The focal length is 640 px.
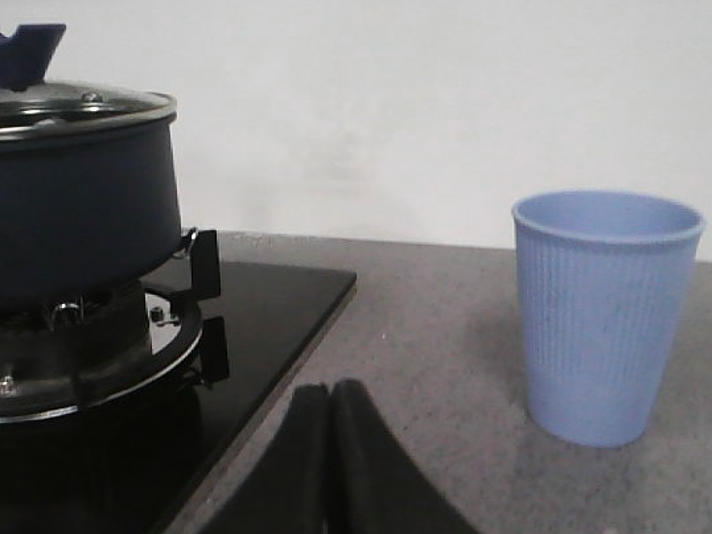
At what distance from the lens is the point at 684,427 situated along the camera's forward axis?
0.328 meters

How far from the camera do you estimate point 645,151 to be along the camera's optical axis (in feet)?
1.777

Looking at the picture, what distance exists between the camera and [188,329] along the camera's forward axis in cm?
41.0

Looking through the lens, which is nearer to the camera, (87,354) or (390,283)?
(87,354)

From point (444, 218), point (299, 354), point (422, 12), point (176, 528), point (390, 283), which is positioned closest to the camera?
point (176, 528)

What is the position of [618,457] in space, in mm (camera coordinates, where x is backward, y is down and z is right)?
(-306, 88, 121)

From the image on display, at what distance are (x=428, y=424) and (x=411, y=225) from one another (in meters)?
0.301

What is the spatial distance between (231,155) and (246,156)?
0.016m

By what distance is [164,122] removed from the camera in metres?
0.357

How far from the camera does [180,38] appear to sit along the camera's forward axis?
60.6cm

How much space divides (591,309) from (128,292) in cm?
26.2

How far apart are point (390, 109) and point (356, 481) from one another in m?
0.525

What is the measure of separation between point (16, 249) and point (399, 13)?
37.7cm

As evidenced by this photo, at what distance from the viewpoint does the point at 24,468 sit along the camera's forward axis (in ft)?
0.981

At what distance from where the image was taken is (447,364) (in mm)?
391

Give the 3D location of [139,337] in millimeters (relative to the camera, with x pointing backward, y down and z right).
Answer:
(-391, 43, -131)

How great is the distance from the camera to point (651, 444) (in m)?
0.315

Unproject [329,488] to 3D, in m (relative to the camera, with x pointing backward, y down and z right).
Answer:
(-0.091, 0.031, -0.004)

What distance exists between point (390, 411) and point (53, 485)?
0.164 metres

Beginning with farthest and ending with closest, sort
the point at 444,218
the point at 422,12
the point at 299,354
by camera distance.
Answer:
the point at 444,218
the point at 422,12
the point at 299,354

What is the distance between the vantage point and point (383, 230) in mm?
617

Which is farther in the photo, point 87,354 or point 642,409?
point 87,354
